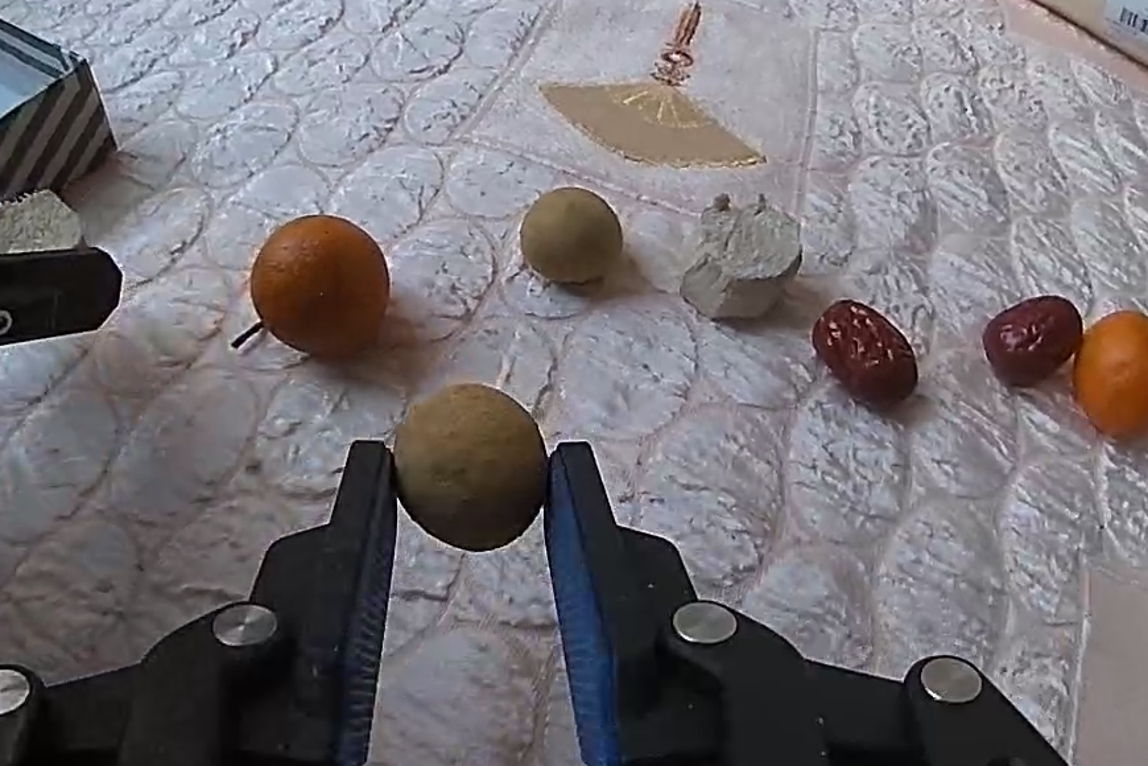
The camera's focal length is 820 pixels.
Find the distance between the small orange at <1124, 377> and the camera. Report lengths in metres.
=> 0.146 metres
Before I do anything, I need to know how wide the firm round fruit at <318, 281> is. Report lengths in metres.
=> 0.032 metres
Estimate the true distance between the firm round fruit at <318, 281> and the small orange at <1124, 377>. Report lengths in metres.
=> 0.196 metres
